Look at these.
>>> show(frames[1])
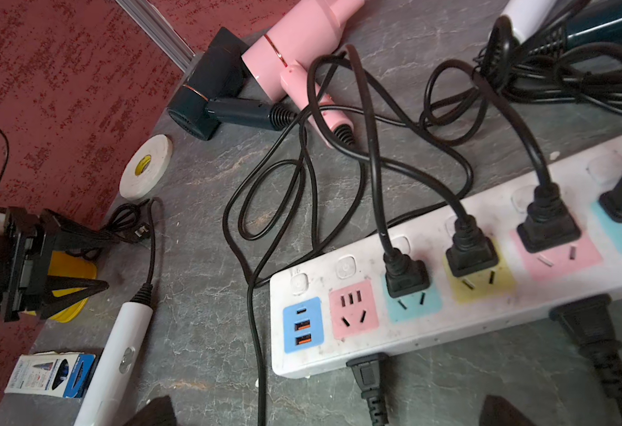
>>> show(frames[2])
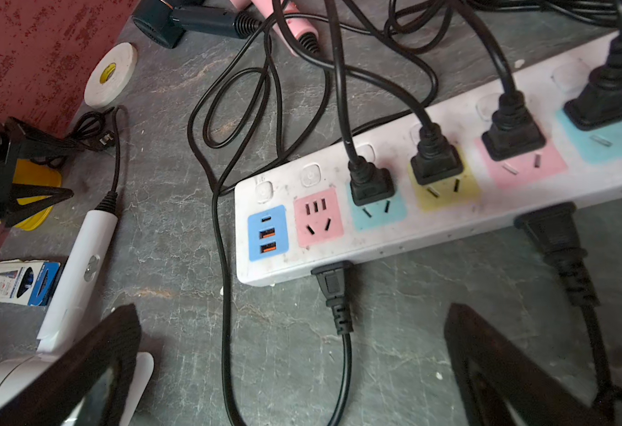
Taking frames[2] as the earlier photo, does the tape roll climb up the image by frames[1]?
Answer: no
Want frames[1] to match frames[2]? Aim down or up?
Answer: down
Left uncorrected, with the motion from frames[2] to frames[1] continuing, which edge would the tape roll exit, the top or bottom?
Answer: bottom
